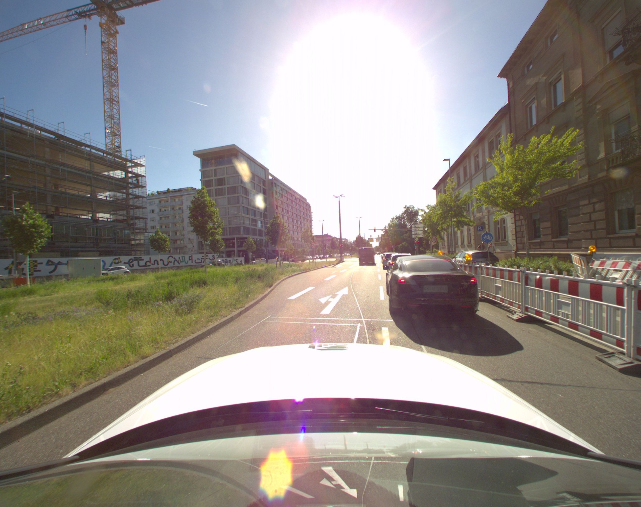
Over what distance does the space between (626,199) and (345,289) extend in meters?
12.9

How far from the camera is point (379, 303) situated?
7184mm

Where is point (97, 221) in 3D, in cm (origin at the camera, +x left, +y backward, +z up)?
(3752, -3959, 494)

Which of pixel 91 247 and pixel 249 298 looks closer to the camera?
pixel 249 298

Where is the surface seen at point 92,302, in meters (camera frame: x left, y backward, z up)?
(9.86, -10.16, -2.11)

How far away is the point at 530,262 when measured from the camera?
437 inches

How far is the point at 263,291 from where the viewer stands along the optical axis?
9.45 metres

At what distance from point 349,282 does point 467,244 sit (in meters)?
23.5

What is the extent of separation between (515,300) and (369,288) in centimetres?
531

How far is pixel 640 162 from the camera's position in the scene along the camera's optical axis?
29.2ft

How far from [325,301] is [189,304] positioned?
3.86m

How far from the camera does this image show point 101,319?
535 cm

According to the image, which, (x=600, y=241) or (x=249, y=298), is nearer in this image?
(x=249, y=298)

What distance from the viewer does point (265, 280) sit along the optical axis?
1206 cm

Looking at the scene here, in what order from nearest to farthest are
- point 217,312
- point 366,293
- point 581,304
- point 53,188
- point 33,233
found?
point 581,304, point 217,312, point 366,293, point 33,233, point 53,188

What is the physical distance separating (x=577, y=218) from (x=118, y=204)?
189 feet

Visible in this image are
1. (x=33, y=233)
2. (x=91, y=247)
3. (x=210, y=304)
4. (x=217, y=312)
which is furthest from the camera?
(x=91, y=247)

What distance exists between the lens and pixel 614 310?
3249 millimetres

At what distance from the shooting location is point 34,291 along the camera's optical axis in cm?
1385

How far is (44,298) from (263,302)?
13.8m

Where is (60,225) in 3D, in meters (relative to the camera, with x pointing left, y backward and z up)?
(38.23, -34.62, 3.75)

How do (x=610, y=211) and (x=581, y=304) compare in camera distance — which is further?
(x=610, y=211)

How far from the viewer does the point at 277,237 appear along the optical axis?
22758mm
